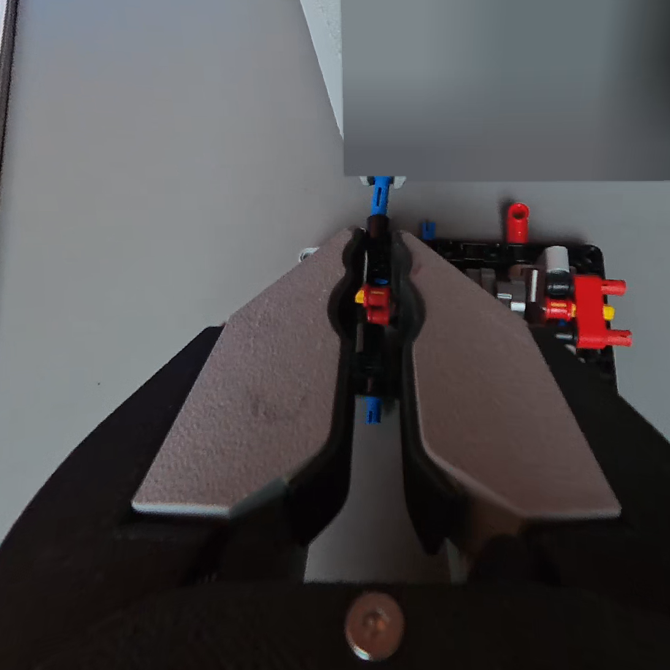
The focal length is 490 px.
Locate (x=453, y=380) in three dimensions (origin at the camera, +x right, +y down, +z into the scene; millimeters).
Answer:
(20, 7, 84)

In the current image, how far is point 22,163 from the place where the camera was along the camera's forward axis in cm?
20.5

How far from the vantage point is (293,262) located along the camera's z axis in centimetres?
18.3

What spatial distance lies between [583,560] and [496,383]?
2.9 cm

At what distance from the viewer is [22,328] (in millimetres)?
187

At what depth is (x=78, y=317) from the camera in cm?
18.6

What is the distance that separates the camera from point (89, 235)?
19.4 centimetres

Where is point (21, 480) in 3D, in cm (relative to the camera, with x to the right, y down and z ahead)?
(-9.9, 4.4, 17.4)

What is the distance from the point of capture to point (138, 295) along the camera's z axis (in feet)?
0.61

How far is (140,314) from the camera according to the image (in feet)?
0.60

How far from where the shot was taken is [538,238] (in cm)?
17.6

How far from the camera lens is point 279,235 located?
0.611 ft

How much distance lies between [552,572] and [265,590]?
0.110ft

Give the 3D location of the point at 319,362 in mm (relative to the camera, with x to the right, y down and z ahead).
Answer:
(-2, 4, 90)
